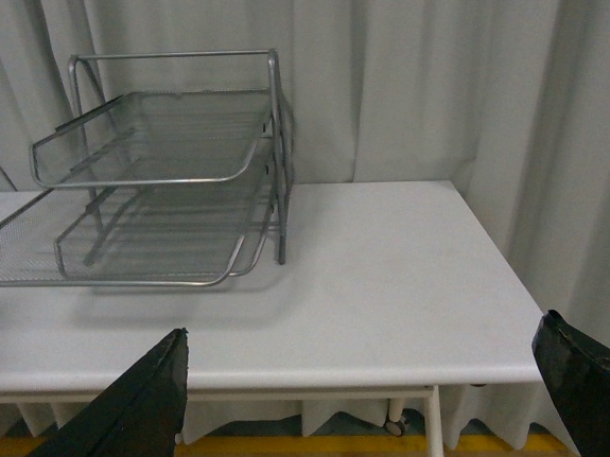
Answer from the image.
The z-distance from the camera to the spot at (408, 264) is 58 cm.
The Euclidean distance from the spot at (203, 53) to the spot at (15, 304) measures 43 cm.
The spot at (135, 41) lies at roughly 64 cm from the camera.
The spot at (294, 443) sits 117 cm from the camera.
